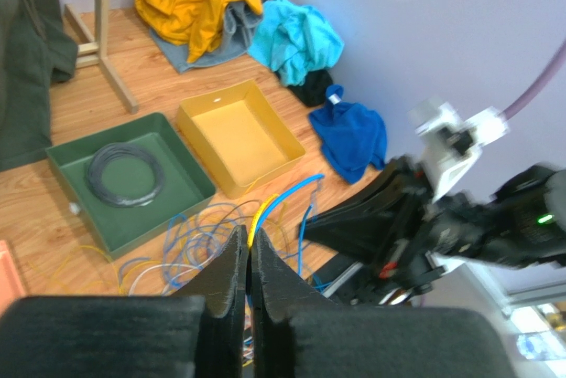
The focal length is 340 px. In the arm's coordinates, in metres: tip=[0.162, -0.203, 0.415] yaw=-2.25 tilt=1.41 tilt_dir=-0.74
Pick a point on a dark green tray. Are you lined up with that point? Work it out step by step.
Dark green tray: pixel (124, 227)
Spot straight below the gripper: (149, 339)
Gap right in the image ≈ -0.064 m
Gap up in the image ≈ 0.163 m
Image right, in the arm's axes = (cos(yaw), sin(yaw)) = (cos(-2.25), sin(-2.25)) = (-0.628, -0.778)
Image up, in the arm's axes = (-sin(yaw), cos(yaw)) = (0.778, -0.628)
Move = gap right × image right + gap up × image up = -0.064 × (-0.628, -0.778) + 0.163 × (0.778, -0.628) = (0.167, -0.053) m
New position = tip + move = (0.162, -0.203) + (0.167, -0.053) = (0.329, -0.256) m
Length of the move = √(0.167² + (-0.053)²) = 0.175 m
Lined up (within 0.02 m)? 0.175 ≥ 0.02, so no
